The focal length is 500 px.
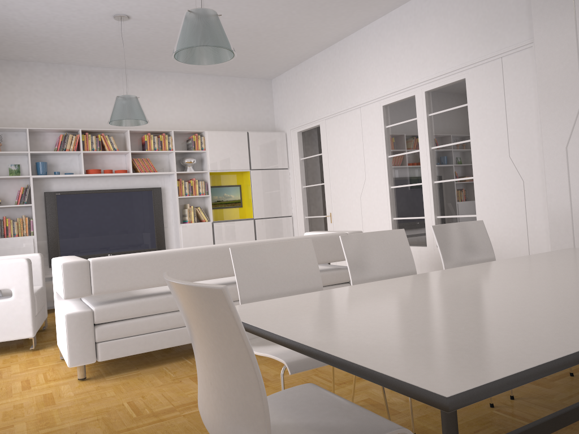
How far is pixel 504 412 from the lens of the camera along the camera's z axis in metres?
2.50

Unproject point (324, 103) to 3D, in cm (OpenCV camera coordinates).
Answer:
(54, -159, 772)

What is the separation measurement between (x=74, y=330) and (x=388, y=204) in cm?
428

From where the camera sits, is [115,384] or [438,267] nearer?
[115,384]

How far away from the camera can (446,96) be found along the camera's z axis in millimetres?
5686

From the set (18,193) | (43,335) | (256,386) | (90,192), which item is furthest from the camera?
(90,192)

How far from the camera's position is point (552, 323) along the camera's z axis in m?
1.37

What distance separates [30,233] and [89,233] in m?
0.78

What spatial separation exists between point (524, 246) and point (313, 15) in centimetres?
368

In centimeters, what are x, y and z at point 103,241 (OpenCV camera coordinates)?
(-274, 52, 741)

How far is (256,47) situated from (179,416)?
224 inches

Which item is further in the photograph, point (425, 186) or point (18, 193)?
point (18, 193)

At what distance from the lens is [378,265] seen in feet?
9.38

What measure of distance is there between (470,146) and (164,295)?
3596 millimetres

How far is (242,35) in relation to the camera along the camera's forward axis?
6.76m

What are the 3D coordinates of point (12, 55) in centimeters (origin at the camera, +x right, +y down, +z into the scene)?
(-378, -207, 685)

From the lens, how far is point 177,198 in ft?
25.5

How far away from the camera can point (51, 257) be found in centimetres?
705

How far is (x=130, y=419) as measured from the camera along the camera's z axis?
2.77 metres

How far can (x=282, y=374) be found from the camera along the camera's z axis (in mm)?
2036

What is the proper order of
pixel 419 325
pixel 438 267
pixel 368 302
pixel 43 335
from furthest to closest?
pixel 438 267 > pixel 43 335 > pixel 368 302 > pixel 419 325

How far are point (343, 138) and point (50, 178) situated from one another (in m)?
4.24

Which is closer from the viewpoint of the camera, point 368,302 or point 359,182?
point 368,302
